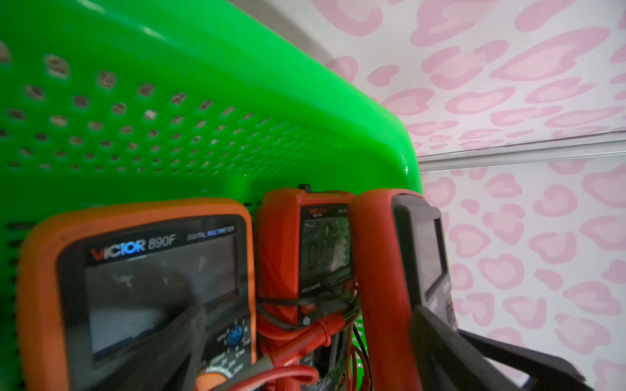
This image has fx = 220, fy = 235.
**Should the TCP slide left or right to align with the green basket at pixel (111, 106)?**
left

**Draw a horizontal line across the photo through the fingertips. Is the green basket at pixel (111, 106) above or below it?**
above

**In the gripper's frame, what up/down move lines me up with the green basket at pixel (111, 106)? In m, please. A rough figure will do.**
up: 0.08

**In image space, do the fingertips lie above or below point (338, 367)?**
above

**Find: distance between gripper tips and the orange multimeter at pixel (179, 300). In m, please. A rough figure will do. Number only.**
0.05

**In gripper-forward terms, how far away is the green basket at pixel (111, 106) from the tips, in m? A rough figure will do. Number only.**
0.01

